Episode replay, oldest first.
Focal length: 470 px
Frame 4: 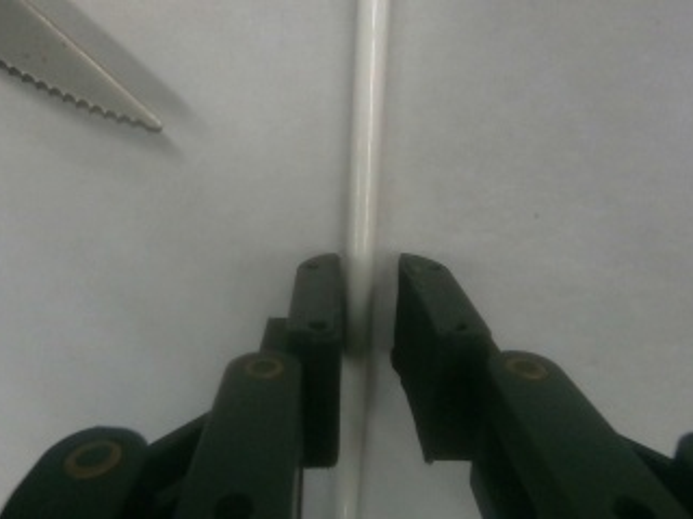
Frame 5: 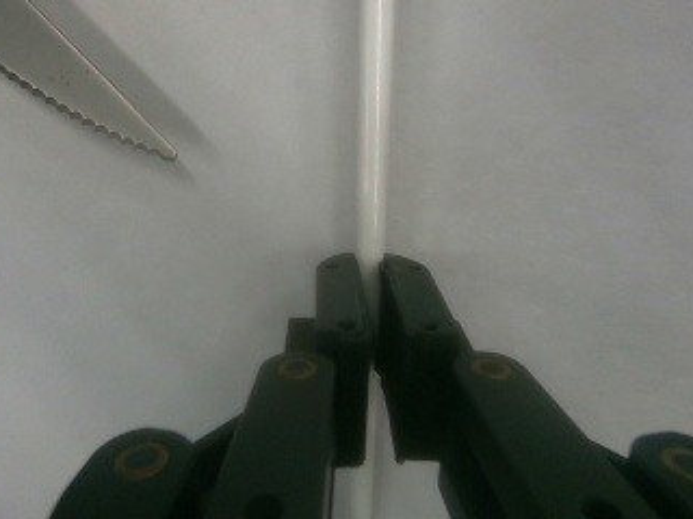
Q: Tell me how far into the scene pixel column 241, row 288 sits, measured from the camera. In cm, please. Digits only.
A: 11.3
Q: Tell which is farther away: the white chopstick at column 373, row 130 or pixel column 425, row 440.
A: white chopstick at column 373, row 130
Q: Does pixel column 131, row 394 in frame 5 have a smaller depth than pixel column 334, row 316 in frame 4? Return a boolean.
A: false
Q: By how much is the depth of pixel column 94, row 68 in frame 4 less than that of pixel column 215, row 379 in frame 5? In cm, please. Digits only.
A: 2.1
